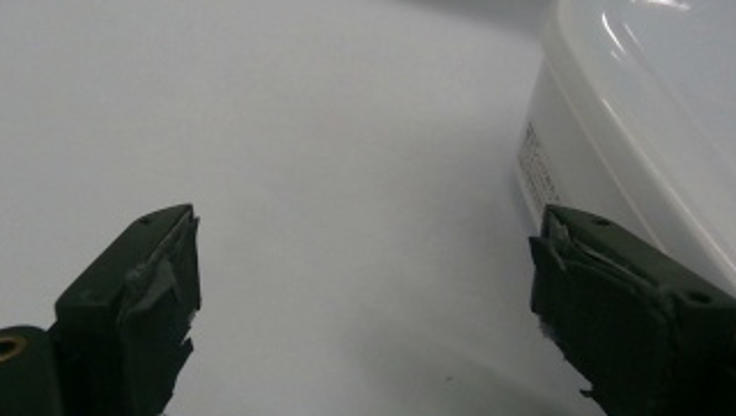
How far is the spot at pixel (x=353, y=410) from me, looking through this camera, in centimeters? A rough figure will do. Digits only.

13

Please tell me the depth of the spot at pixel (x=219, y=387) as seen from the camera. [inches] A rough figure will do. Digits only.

5

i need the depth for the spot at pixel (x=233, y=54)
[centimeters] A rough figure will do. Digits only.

21

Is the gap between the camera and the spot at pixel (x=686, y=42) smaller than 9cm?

no

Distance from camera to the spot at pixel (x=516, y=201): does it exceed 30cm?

no

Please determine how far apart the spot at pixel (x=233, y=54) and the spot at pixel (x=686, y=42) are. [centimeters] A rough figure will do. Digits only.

18

